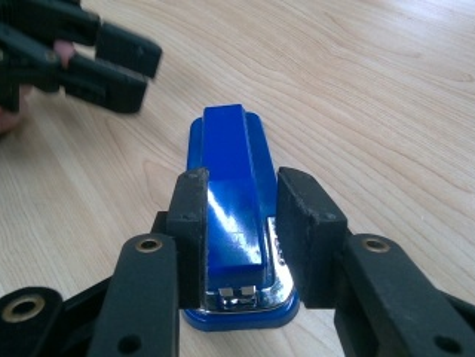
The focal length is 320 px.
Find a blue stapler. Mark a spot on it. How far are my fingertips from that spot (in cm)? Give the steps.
Where the fingertips would meet: pixel (243, 197), depth ≈ 11.2 cm
Blue stapler: pixel (241, 156), depth ≈ 14.6 cm
Ahead = object depth - fingertip depth = 14.6 - 11.2 = 3.4 cm
Right of the fingertips ≈ 0.2 cm
Down from the fingertips ≈ -1.6 cm
Straight-line distance = √(ahead² + right² + down²) = √(3.4² + 0.2² + (-1.6)²) = 3.8 cm
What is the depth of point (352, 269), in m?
0.066
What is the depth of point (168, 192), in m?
0.201
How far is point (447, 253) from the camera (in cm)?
16.2
